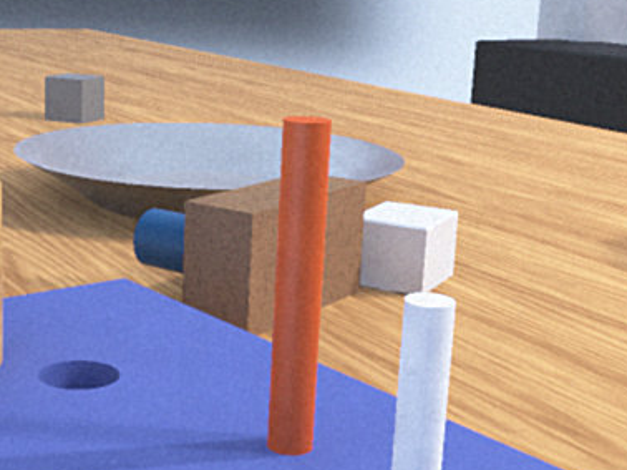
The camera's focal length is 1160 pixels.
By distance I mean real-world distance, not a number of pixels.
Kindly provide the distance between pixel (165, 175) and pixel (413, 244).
8.1 inches
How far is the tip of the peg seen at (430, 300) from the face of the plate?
1.5 inches
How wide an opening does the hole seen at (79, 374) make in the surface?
0.7 inches
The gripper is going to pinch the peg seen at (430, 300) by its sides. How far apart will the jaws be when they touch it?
0.3 inches
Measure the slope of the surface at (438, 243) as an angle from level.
90 deg
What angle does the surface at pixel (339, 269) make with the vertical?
0 deg
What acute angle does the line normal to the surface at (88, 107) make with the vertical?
90 deg
